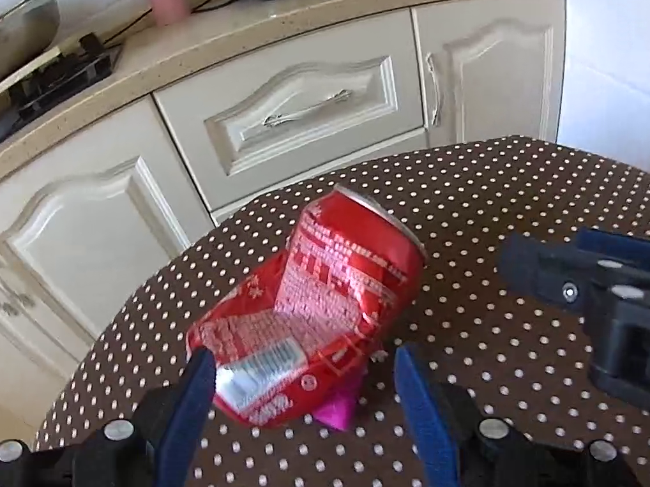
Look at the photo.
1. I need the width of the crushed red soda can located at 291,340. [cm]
10.1 cm
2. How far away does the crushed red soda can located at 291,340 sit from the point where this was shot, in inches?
5.8 in
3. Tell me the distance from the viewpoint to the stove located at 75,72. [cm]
62.6 cm
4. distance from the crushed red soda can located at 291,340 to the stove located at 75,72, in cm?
76.6 cm
